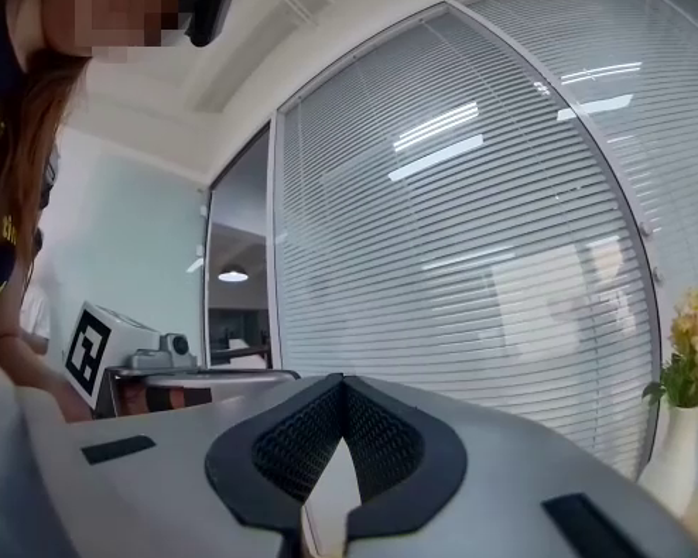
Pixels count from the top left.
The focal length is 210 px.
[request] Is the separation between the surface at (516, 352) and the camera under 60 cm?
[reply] yep
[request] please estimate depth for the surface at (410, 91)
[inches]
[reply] Estimated at 22.2 in.
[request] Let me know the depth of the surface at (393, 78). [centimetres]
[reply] Estimated at 60.4 cm.
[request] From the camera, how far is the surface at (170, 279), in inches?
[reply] Looks like 43.5 in.
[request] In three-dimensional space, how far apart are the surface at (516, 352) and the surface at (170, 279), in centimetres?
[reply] Best guess: 165.6 cm.
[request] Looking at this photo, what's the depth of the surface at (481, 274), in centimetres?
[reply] Depth: 44.7 cm.
